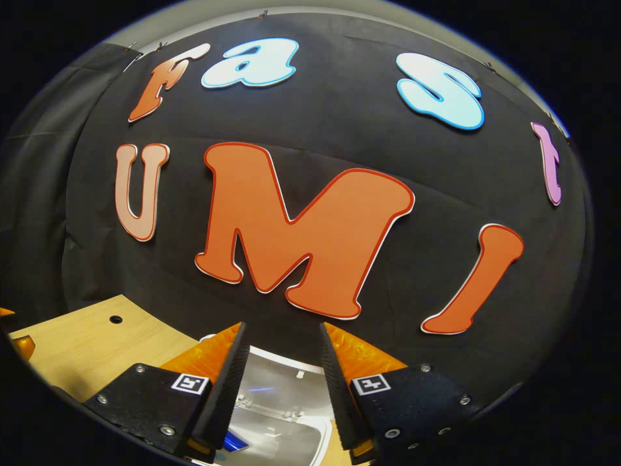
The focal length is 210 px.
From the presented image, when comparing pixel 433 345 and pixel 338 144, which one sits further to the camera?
pixel 433 345

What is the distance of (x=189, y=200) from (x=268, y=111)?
0.236 meters

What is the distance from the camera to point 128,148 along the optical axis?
0.350m

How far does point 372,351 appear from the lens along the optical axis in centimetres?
9.8

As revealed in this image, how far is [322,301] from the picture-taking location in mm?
345

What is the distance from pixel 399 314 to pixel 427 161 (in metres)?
0.308

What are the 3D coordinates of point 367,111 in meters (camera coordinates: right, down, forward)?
(0.096, -0.215, 0.264)

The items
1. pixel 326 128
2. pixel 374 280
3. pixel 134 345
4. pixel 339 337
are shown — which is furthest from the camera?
pixel 134 345

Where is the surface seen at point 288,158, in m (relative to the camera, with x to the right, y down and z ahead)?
(-0.031, -0.128, 0.295)

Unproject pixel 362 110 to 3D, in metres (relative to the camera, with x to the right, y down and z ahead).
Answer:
(0.089, -0.217, 0.265)

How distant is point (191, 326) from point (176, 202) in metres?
0.412

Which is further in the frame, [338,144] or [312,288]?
[312,288]

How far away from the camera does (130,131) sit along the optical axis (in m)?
0.340

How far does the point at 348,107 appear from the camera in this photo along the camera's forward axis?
0.267 metres

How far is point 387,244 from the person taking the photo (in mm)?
307

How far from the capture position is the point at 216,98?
11.45 inches

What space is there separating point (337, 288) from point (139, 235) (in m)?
0.509

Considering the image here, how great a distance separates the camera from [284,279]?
1.127ft

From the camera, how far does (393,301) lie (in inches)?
13.27

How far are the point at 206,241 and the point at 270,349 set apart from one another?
332mm

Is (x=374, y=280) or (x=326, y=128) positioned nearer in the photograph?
(x=326, y=128)

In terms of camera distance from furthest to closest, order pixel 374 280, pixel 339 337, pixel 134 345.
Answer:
1. pixel 134 345
2. pixel 374 280
3. pixel 339 337

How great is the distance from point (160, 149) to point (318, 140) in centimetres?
34.0
